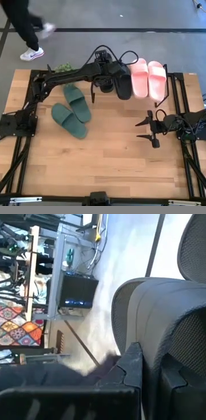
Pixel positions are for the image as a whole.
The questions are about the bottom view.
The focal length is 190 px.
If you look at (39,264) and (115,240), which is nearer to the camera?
(115,240)

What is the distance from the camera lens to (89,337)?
3.01 metres

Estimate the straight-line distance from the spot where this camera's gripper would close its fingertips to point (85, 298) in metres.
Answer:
2.77

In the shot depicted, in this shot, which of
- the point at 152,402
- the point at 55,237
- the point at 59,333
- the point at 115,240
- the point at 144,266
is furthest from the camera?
the point at 59,333

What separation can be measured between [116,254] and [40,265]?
115.2cm

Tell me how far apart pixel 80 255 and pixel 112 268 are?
2.393ft

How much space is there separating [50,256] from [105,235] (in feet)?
2.73

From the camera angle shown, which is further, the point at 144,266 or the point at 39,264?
the point at 39,264

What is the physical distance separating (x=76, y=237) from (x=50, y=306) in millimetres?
1082

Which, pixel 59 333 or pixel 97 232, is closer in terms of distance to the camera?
pixel 97 232

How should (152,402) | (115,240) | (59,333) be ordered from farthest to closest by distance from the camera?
(59,333) > (115,240) > (152,402)

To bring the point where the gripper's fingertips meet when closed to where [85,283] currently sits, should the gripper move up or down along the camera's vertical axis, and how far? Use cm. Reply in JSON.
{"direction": "up", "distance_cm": 50.2}

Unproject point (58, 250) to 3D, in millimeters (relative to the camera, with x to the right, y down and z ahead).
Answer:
(-604, -916, 2672)

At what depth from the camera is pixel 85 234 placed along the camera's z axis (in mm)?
2956

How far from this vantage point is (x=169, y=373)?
65 millimetres

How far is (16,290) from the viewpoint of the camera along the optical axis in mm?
3110

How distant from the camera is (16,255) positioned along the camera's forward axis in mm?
2836

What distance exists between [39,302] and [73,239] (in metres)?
1.08

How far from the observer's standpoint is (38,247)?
267.5cm

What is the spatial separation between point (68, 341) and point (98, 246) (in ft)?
6.67

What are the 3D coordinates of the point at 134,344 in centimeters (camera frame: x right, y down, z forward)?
(1.7, 1.5, 9.8)

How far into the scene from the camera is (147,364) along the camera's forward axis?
8.4 centimetres

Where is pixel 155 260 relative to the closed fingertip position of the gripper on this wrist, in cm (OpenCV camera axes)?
(47.1, -55.3, 157.9)

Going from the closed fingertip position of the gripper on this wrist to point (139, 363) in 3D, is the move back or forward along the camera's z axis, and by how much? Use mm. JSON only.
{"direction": "back", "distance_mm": 32}

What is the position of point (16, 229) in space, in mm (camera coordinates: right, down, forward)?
(-1227, -1267, 2849)

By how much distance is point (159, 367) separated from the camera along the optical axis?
0.07 metres

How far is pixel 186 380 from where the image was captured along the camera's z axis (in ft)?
0.20
